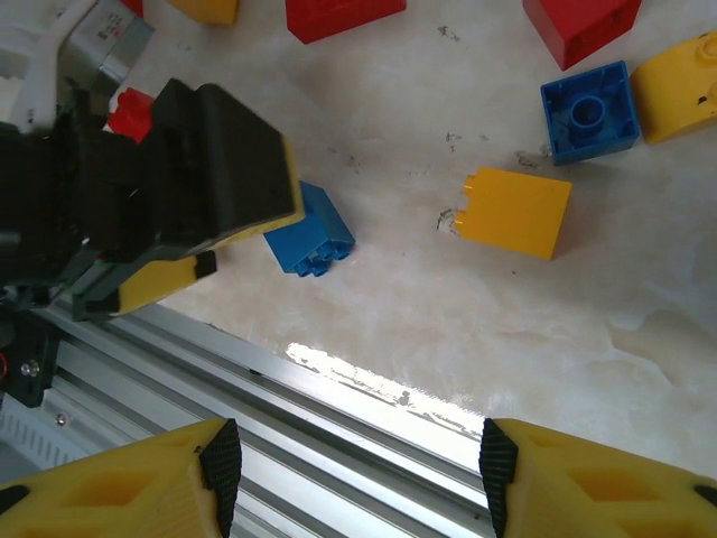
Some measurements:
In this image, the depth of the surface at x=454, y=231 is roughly 22.3 centimetres.
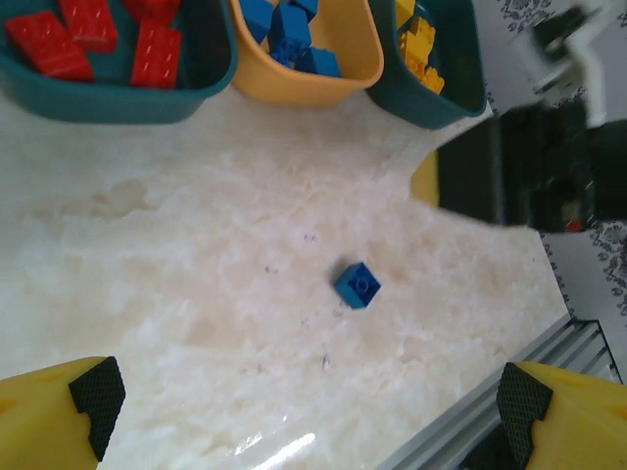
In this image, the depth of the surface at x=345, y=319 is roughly 36.5 centimetres.
